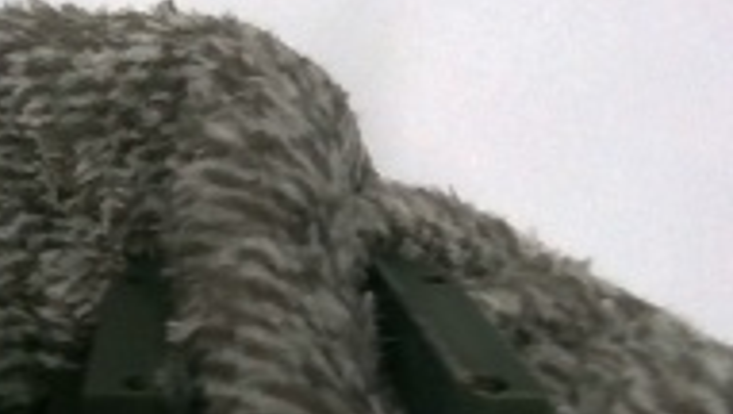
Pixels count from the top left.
Is the cloth located at 21,136 more than 190 millimeters from where the picture was taken? Return a boolean.
=> False
Given 60 millimeters, is the spot at 462,408 nearer the camera than that? Return a boolean.
=> False
What's the range from the camera to the spot at 59,113? Use a full sentence.
=> The spot at 59,113 appears at a camera distance of 94 millimeters.
